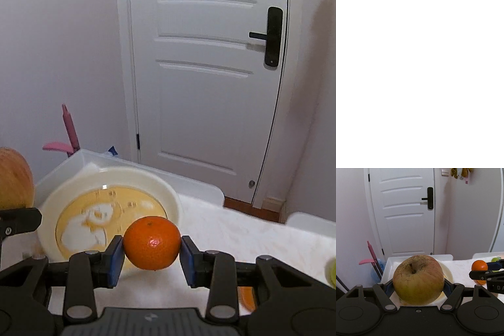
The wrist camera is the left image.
Operator: In the real world, how wide is the small tangerine located at (152, 242)?
Robot: About 0.032 m.
Operator: The dish located at (111, 220) is how far from the patterned tablecloth located at (261, 238)?
Robot: About 0.218 m.
Operator: What's the depth of the dish located at (111, 220) in this frame?
Robot: About 0.349 m.
Operator: What's the z-distance of the small tangerine located at (152, 242) from the camera?
Robot: About 0.126 m.
